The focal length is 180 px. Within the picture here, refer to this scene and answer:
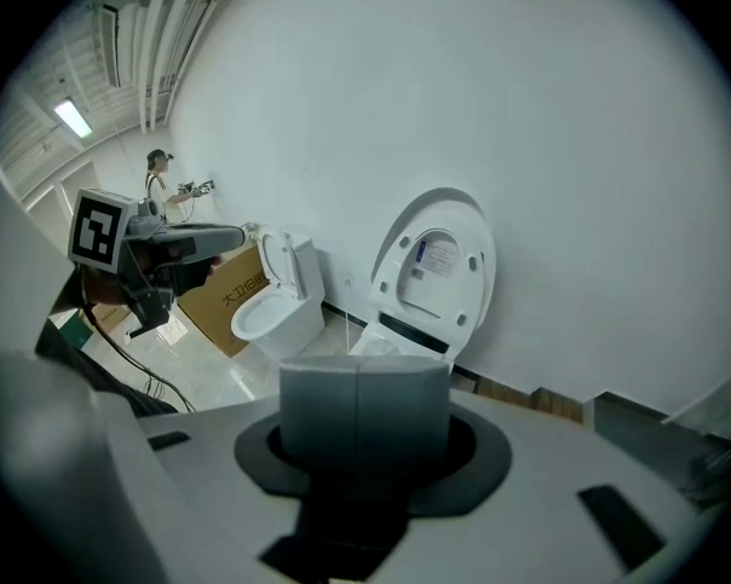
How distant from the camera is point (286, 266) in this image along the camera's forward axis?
89.9 centimetres

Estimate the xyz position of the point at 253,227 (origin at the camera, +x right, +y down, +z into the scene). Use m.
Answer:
(-0.881, -0.504, 1.273)

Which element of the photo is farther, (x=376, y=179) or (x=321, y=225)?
(x=321, y=225)

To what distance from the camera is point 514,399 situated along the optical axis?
0.75 m

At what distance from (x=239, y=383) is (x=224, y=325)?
1.317 feet

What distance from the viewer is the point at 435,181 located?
511mm

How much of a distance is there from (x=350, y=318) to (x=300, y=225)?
0.73 m

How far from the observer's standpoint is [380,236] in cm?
76.3

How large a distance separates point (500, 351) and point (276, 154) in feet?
5.03

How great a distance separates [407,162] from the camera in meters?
0.52

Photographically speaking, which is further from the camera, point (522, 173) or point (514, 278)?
point (514, 278)

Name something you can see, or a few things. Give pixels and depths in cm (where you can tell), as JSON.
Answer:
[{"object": "lid", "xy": [436, 271], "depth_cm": 59.6}, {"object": "person", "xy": [162, 186]}]

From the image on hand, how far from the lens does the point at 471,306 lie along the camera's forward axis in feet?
1.62

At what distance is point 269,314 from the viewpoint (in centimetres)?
109.2

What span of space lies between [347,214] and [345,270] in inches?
13.31

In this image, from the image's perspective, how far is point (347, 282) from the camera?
3.583 feet

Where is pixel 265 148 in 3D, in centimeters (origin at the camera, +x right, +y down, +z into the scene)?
(-57.5, -82.0, 81.2)

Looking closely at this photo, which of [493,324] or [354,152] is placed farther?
[493,324]
